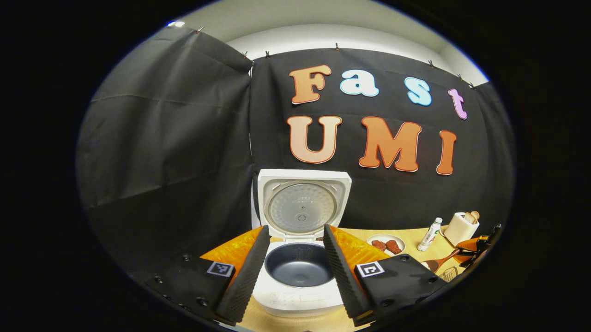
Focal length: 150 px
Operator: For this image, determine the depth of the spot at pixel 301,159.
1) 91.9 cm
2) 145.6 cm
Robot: 1
